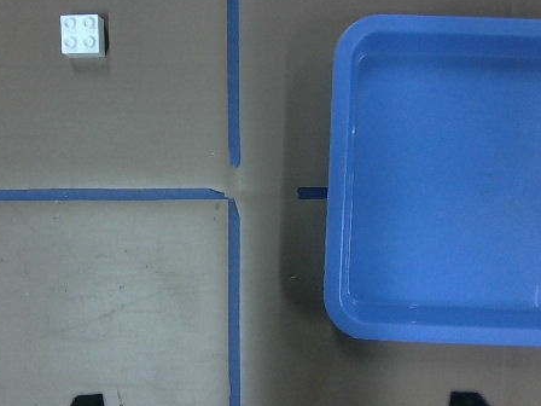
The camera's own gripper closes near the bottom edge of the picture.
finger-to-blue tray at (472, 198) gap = 382 mm
